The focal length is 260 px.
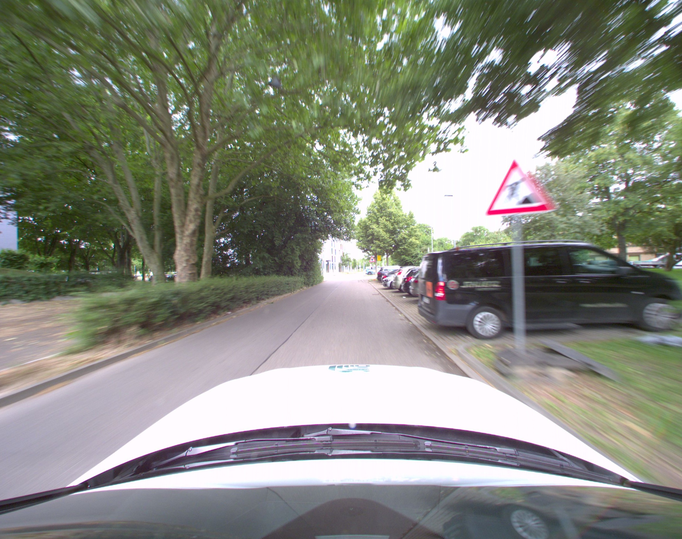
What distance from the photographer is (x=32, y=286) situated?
12.8m

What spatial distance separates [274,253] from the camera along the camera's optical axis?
17213 mm

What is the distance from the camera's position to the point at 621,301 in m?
4.95

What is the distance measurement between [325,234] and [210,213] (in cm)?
827

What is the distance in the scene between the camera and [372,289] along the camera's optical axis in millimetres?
18203

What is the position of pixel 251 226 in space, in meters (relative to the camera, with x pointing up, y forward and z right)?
(2.28, 14.15, -5.21)

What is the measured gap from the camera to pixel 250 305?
10281 millimetres

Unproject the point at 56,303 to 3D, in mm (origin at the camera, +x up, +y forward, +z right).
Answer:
(-1686, 12422, -14057)

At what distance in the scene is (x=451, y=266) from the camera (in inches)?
208

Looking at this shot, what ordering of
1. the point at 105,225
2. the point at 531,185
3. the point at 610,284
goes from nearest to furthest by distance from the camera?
the point at 531,185 → the point at 610,284 → the point at 105,225

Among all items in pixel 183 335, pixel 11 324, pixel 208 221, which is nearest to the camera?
pixel 183 335

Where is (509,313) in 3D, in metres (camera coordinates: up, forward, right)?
(-0.88, 5.06, 3.25)

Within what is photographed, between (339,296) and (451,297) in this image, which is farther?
(339,296)

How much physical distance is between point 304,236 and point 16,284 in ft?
47.5

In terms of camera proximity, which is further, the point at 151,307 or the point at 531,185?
the point at 151,307

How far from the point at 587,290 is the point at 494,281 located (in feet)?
5.70

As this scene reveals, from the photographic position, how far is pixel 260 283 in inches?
450

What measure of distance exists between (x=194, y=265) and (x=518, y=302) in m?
10.1

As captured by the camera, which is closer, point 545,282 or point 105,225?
point 545,282

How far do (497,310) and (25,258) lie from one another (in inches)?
1510

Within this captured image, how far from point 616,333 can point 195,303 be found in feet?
30.6

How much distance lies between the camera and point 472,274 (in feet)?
17.2

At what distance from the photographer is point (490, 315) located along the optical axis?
16.8ft
